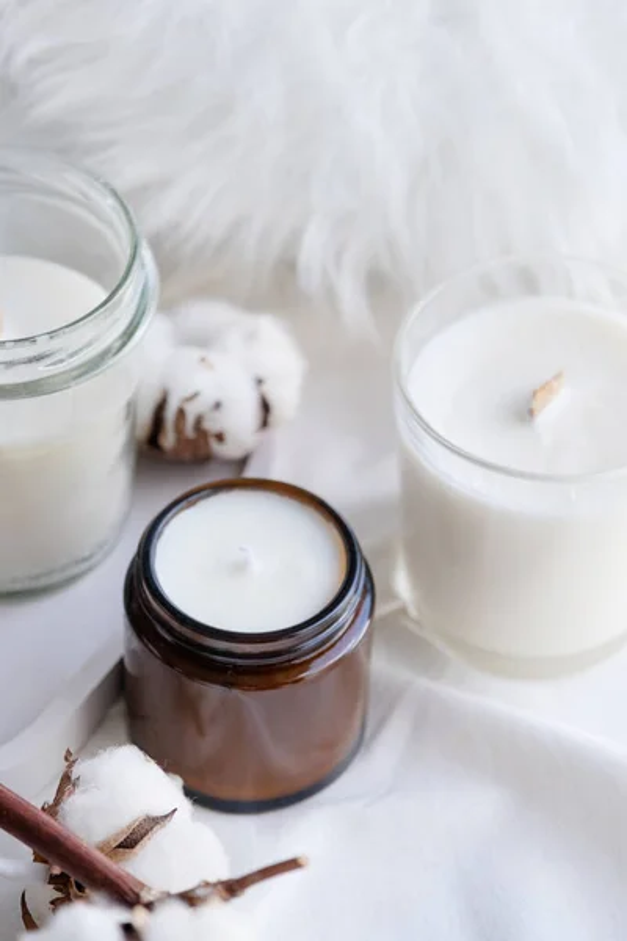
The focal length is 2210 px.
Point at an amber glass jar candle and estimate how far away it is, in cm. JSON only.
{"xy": [248, 645], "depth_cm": 54.2}
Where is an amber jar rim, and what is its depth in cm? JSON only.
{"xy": [251, 640], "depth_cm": 54.2}
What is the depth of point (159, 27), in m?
0.625
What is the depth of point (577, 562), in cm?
58.4
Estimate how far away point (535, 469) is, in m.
0.575
